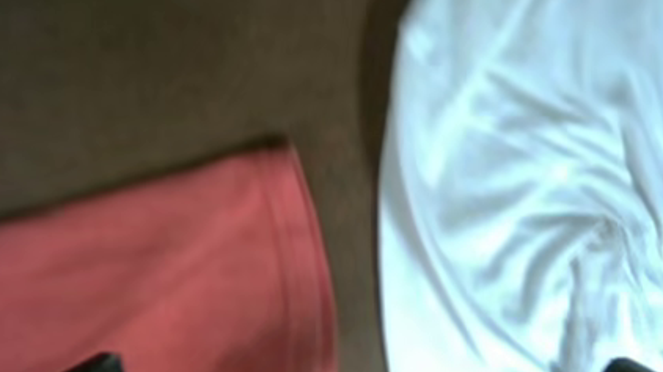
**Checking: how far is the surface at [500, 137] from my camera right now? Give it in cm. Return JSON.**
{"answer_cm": 20.7}

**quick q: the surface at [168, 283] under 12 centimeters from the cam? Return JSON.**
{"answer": false}

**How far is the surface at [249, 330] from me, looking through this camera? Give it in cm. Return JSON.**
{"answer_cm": 22.0}

